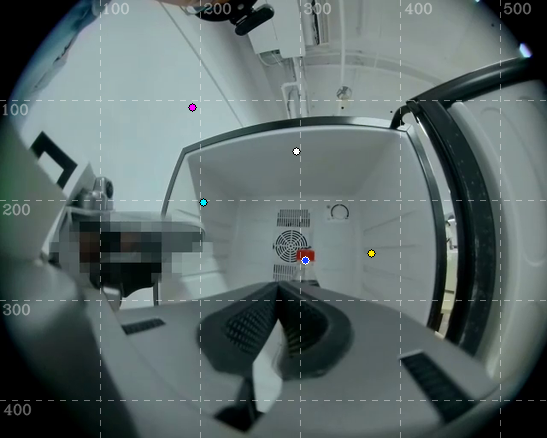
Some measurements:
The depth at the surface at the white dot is 19 cm.
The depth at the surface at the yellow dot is 22 cm.
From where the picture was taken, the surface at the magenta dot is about 57 cm away.
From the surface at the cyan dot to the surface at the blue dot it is 24 cm.
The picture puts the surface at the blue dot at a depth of 19 cm.
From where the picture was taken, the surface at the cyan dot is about 26 cm away.
